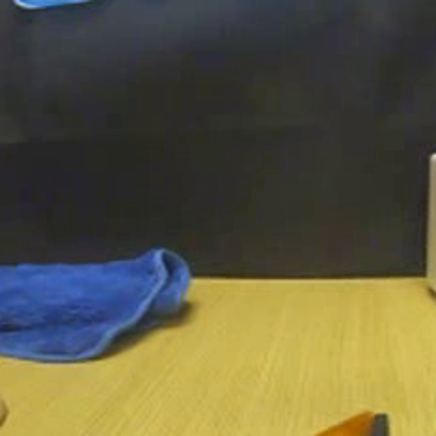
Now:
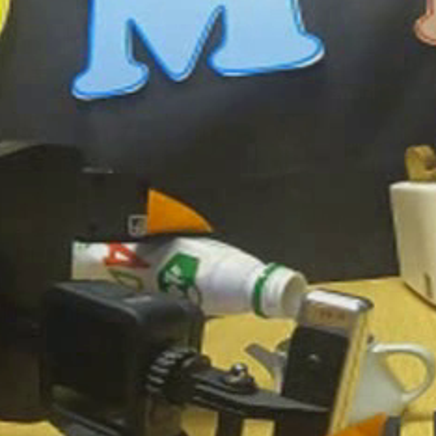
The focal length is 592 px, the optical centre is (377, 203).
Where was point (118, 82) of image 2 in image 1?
out of view
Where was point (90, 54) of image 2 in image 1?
out of view
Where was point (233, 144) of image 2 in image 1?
[222, 80]
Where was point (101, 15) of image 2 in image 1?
out of view
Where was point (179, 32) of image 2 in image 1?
out of view
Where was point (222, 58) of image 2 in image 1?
out of view
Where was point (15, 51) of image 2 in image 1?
out of view
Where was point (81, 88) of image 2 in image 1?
out of view
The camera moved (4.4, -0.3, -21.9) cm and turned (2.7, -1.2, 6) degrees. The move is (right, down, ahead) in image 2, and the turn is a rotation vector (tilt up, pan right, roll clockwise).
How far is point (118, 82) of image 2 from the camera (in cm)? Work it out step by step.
Match in image 1: out of view, so can't triangulate
Depth ≈ 75.6 cm
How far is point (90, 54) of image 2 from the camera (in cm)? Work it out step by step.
Match in image 1: out of view, so can't triangulate
Depth ≈ 75.6 cm
